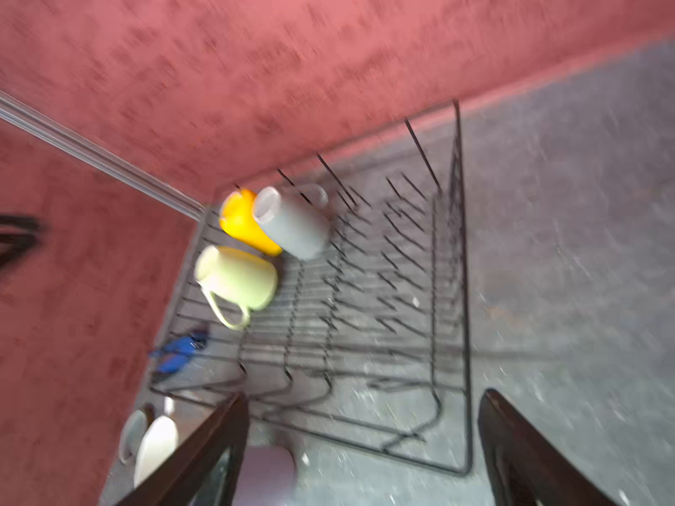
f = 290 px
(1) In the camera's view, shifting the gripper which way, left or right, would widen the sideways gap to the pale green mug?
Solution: Right.
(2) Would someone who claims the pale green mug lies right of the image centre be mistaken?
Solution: Yes.
